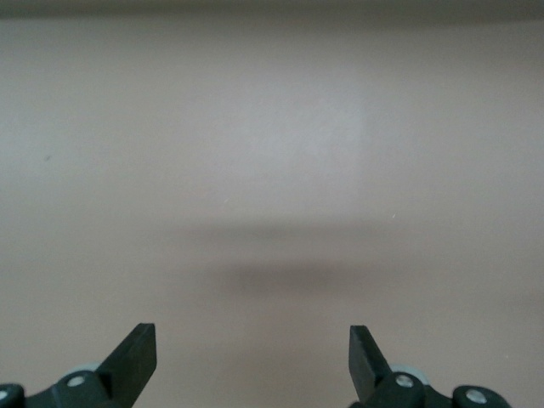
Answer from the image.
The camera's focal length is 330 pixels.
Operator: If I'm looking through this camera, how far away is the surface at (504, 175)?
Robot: Somewhere near 0.520m.
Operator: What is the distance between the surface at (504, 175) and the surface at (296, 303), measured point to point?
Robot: Roughly 0.395m in a straight line.
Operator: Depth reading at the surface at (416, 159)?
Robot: 0.523m from the camera.
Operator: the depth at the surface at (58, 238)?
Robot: I'd say 0.565m.
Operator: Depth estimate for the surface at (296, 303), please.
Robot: Roughly 0.558m from the viewpoint.
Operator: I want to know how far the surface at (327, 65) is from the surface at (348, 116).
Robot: The distance is about 0.086m.
